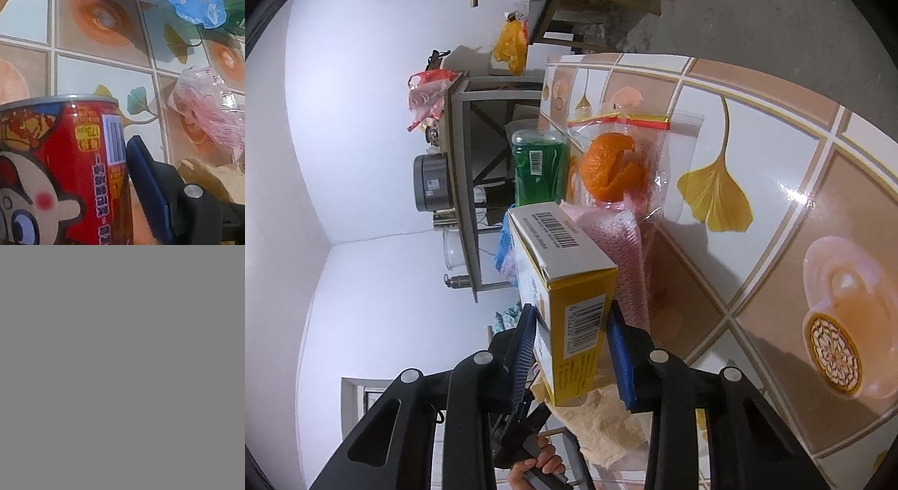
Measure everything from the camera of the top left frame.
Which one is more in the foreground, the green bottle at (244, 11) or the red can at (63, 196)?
Going with the red can.
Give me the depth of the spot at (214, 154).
I'd estimate 25.2 cm.
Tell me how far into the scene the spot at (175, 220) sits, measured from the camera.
7.8 cm from the camera.
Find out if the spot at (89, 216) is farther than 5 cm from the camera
yes
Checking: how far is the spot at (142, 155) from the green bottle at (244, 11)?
approx 29.4 cm
